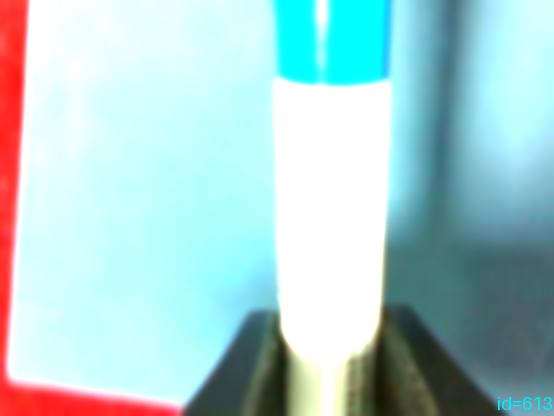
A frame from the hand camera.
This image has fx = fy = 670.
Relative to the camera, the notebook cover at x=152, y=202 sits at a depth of 17.2 cm.
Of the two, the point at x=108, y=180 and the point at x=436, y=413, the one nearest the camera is the point at x=436, y=413.
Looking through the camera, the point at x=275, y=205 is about 16.9 cm away.
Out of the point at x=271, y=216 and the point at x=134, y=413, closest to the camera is the point at x=271, y=216.
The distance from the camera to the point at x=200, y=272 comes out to 17.7 cm.
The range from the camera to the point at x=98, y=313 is 18.4 cm.
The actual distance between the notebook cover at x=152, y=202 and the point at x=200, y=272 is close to 2.2 cm.
